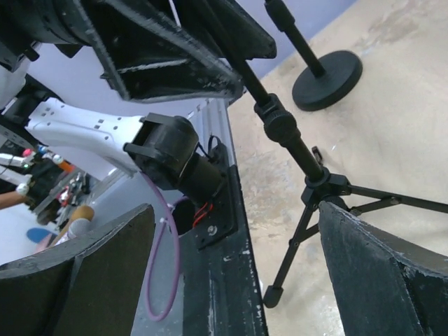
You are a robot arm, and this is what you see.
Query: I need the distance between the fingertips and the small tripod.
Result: approx. 12.6 cm
